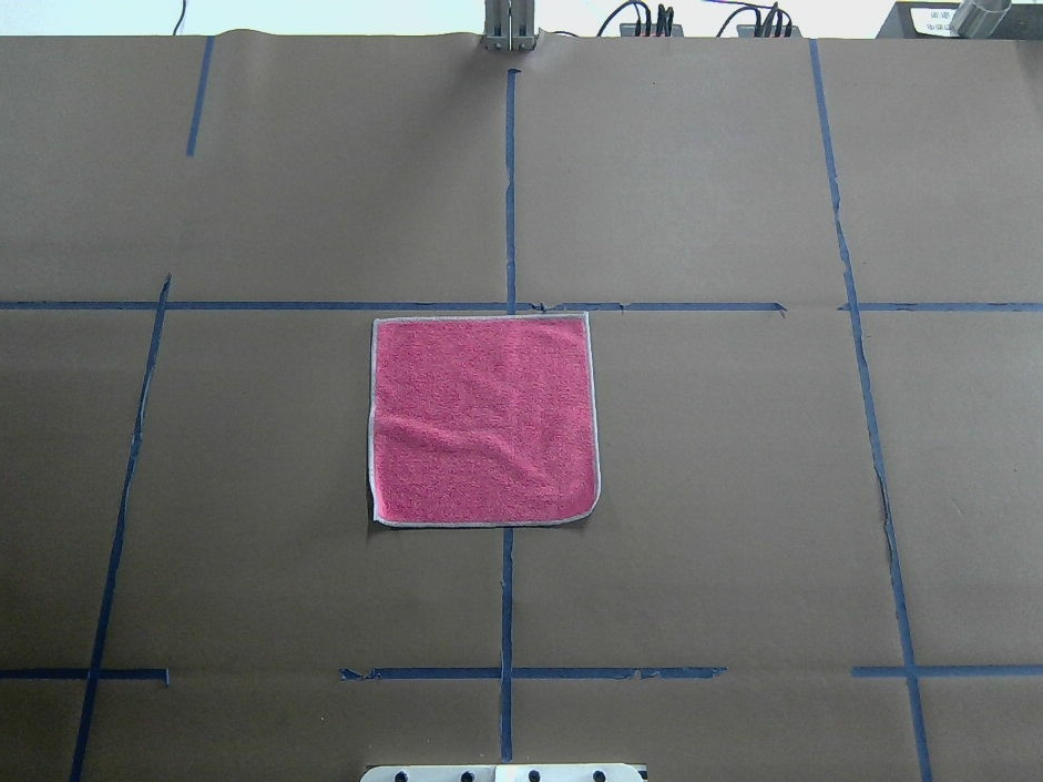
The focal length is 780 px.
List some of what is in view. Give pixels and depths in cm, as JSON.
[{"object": "pink towel grey hem", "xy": [476, 420], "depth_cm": 84.6}, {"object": "metal cup", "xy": [972, 19], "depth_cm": 107.7}, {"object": "white mounting plate", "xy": [571, 781], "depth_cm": 71.0}, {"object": "blue tape strip centre crosswise", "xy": [131, 306], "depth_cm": 89.5}, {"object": "aluminium frame post", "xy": [509, 26], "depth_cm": 99.0}, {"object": "dark box under cup", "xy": [959, 19], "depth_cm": 109.0}]
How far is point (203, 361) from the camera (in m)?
0.87
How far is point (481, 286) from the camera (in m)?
0.90
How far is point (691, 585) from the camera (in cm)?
78.9
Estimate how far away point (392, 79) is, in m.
1.02
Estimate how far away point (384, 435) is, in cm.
83.7
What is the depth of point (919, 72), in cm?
102.4
